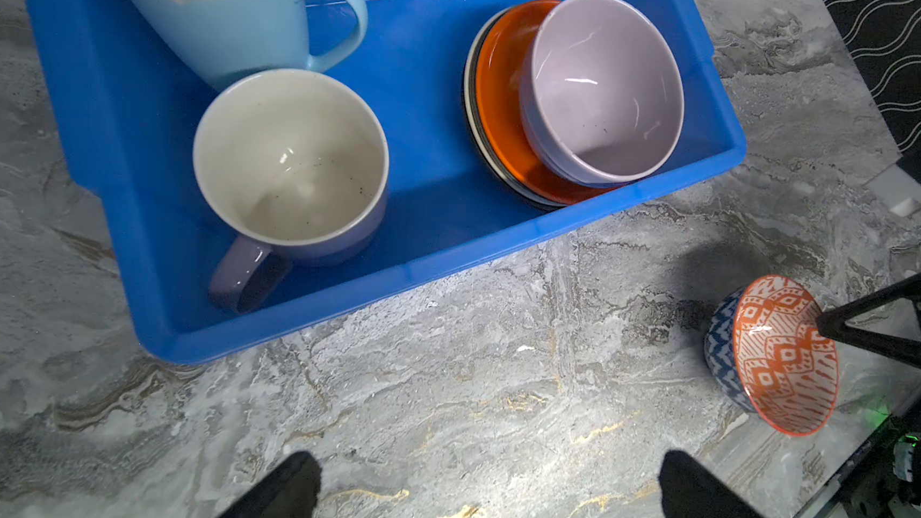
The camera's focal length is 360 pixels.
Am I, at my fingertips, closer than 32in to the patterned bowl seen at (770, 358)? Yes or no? Yes.
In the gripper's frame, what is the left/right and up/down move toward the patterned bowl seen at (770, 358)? Right: 10.1in, then down: 5.0in.
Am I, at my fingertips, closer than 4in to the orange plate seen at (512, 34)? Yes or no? No.
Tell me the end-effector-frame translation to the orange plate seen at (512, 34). Right: 0.8in, then up: 4.4in, then forward: 9.8in.
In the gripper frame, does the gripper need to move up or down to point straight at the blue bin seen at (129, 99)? Up.
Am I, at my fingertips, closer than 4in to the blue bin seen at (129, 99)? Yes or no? No.
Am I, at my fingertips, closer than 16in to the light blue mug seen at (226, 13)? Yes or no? Yes.
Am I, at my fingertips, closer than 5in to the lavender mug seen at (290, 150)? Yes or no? No.
